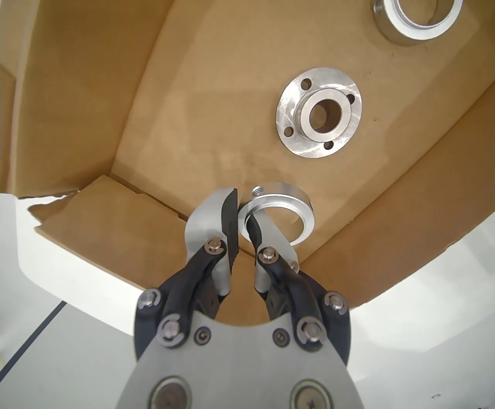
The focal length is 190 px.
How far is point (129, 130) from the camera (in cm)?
14.4
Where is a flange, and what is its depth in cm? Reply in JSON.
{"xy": [318, 100], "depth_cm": 10.5}
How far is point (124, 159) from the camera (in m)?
0.16
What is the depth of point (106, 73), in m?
0.11
